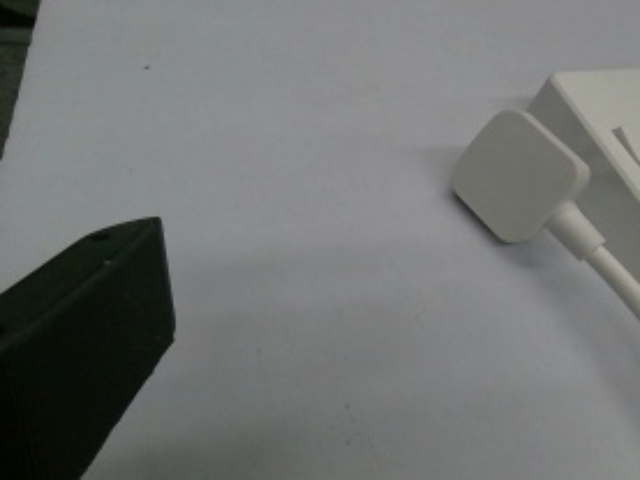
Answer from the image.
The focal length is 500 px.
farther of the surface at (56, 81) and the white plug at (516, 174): The surface at (56, 81)
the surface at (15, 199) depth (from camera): 0.16 metres
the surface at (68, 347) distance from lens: 0.07 metres
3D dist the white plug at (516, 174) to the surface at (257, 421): 0.11 metres
